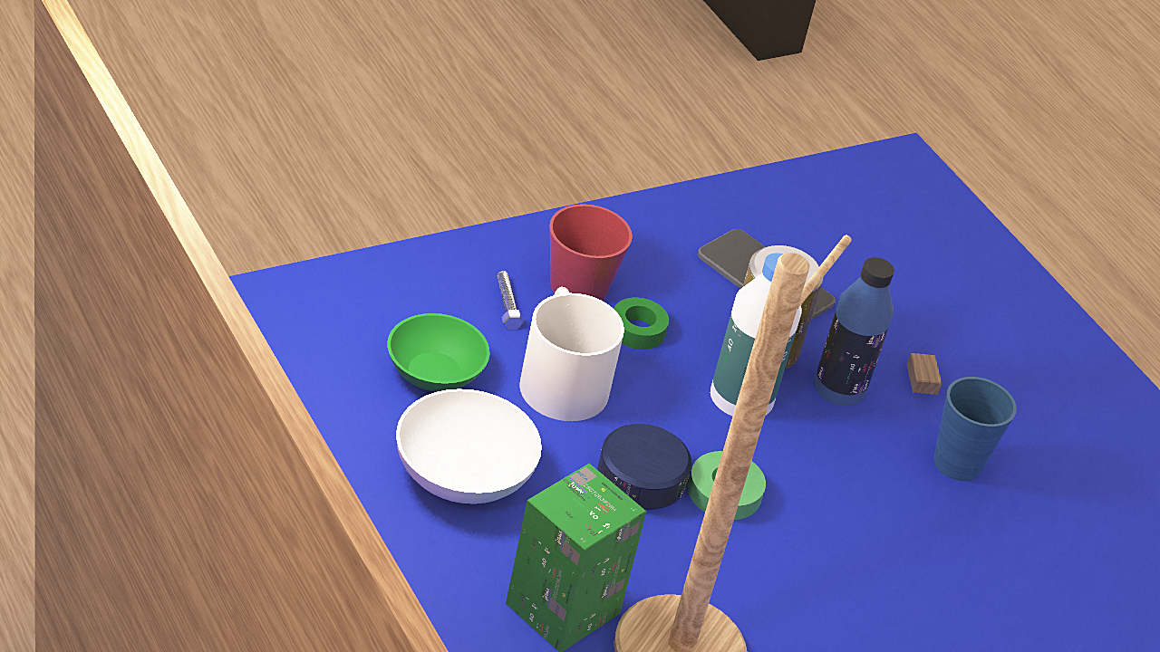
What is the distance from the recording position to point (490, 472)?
206.0 cm

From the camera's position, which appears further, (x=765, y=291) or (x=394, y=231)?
(x=394, y=231)

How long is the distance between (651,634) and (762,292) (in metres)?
0.357

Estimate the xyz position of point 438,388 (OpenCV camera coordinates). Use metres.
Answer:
(-0.134, 0.059, 2.103)

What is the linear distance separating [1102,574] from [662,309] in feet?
1.654

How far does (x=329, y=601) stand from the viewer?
1546 millimetres

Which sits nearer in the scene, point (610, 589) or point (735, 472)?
point (735, 472)

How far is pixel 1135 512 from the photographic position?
2.166 meters

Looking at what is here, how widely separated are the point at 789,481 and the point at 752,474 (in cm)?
4.8

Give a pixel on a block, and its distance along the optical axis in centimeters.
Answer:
[923, 374], 224.1 centimeters

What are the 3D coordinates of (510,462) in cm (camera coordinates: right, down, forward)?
(-6.4, 12.7, 206.6)

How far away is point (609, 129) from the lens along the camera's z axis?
3.655 metres

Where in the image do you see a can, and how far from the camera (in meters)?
[646,464], 2.056 meters

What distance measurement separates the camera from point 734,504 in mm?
1799

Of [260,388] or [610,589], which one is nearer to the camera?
[260,388]

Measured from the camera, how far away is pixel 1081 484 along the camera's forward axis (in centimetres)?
218.3

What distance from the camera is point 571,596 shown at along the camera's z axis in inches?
73.61

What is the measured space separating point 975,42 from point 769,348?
247.7 centimetres

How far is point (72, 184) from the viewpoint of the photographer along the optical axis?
1.916 meters
